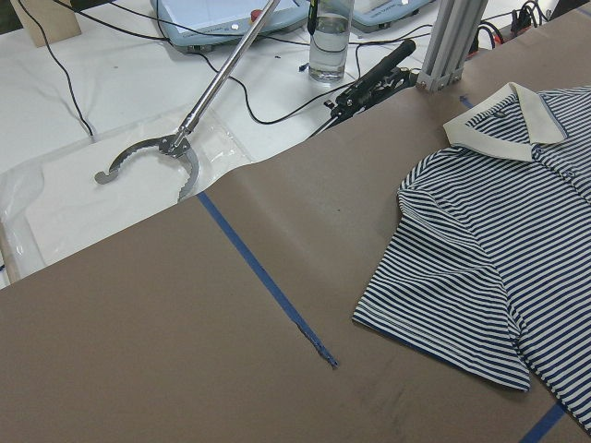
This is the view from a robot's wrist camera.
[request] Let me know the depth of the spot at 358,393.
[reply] 384 mm
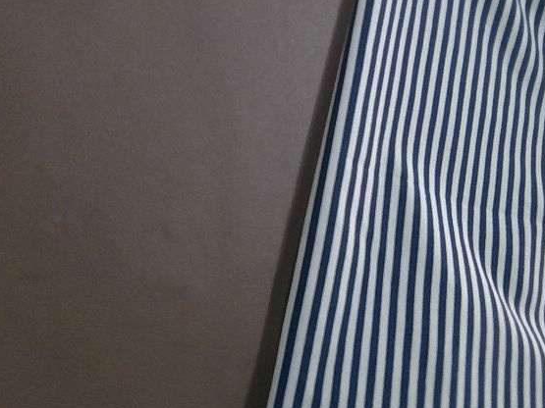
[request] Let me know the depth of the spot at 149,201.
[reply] 156 mm
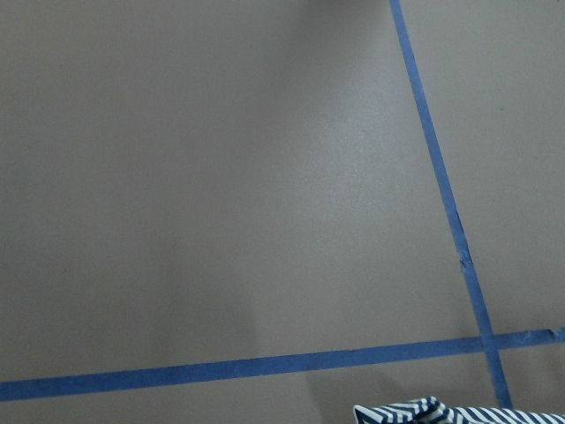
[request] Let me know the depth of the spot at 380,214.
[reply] 293 mm
